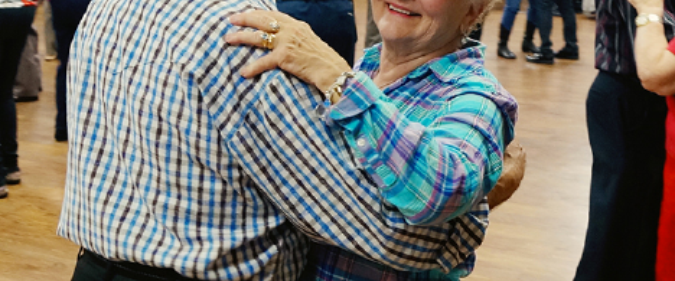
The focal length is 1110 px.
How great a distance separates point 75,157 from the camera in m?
1.59

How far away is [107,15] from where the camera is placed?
1531 mm

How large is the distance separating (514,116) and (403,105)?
17cm

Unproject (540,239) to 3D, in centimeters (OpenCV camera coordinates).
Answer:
(81, 40, 451)

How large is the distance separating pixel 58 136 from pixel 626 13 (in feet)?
12.0

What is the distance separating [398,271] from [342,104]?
1.05ft

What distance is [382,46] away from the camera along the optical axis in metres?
1.84

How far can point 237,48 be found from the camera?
141 centimetres

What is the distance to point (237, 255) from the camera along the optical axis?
1480mm

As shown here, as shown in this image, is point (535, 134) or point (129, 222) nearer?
point (129, 222)

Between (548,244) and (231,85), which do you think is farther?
(548,244)

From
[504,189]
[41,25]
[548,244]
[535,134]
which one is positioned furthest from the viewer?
[41,25]

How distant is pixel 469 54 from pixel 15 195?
3.58 meters

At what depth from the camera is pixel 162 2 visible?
148cm

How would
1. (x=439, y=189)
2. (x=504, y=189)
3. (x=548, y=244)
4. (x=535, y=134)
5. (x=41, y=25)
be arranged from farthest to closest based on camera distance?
(x=41, y=25) > (x=535, y=134) > (x=548, y=244) > (x=504, y=189) > (x=439, y=189)

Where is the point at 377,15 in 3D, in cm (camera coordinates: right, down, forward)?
(6, -20, 178)

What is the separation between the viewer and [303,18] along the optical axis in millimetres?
4896

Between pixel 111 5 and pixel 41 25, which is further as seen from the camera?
pixel 41 25

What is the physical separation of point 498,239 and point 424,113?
2933 millimetres

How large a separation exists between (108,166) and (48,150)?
431 cm

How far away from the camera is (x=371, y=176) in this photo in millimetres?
1416

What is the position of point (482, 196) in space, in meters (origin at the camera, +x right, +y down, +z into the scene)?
(0.19, 0.08, 1.51)

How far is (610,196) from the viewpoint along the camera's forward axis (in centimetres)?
305
